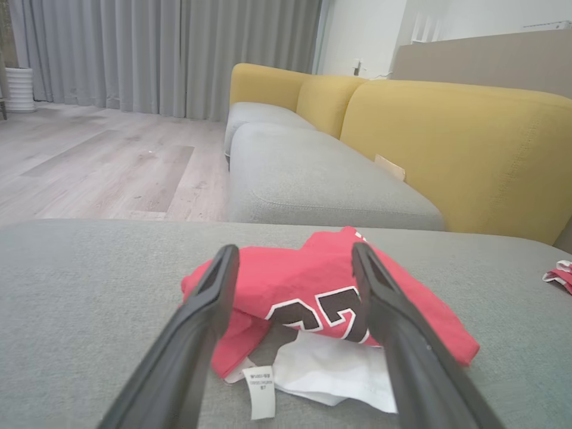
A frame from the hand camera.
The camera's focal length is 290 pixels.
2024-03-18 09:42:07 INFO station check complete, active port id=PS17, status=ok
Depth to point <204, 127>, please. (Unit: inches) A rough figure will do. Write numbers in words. one hundred twenty-four inches
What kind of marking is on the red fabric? It has bold black shapes outlined in white, like printed lettering or numbers.
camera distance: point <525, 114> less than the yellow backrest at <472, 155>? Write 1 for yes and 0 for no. 1
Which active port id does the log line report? The active port id is PS17.
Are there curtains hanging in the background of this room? Yes, long grey curtains hang at the back of the room.
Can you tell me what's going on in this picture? A gripper's two dark fingers reach toward a crumpled piece of red and white fabric on a grey cushioned surface, with a grey and yellow sofa and a wood-look floor behind it.
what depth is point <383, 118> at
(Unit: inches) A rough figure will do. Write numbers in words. fifty inches
